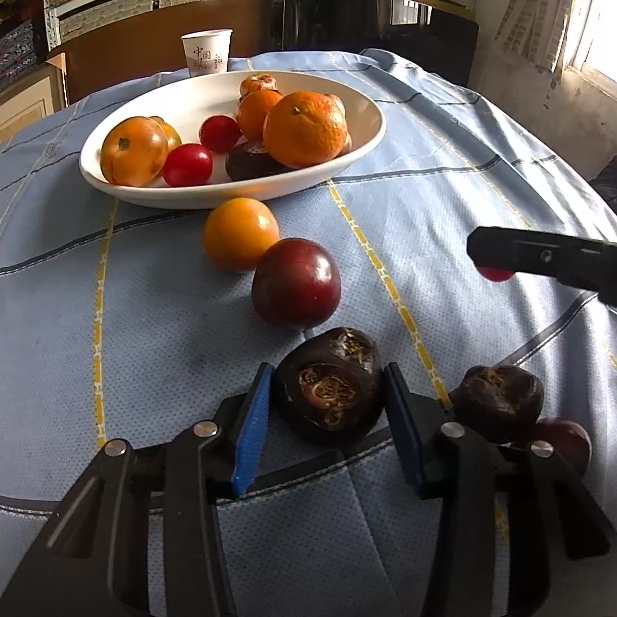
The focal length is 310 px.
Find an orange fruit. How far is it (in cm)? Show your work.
Position in the image: (242, 228)
Endpoints: (213, 263), (263, 203)
Size in the image = sqrt((263 - 213)^2 + (263 - 203)^2) = 78 px
True size ≈ 3.7 cm
Distance = focal length * true size / size in the image = 310 * 3.7 / 78 = 14.7 cm
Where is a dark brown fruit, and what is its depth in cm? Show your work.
Position in the image: (325, 387)
Endpoints: (280, 412), (381, 368)
Size in the image = sqrt((381 - 280)^2 + (412 - 368)^2) = 110 px
True size ≈ 4.2 cm
Distance = focal length * true size / size in the image = 310 * 4.2 / 110 = 11.8 cm
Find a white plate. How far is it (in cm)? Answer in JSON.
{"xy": [188, 102], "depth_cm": 26.3}
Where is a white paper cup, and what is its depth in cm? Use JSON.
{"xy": [205, 47], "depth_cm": 29.0}
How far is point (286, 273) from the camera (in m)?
0.122
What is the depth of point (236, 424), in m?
0.082
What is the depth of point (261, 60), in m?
0.411
